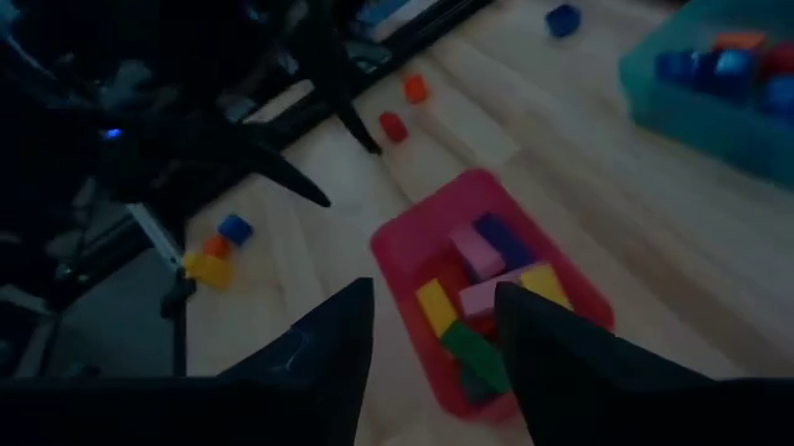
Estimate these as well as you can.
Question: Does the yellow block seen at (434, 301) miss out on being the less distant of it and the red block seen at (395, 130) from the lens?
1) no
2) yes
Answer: 1) no

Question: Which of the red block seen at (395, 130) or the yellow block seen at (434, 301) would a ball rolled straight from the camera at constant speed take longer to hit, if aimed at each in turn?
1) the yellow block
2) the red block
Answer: 2) the red block

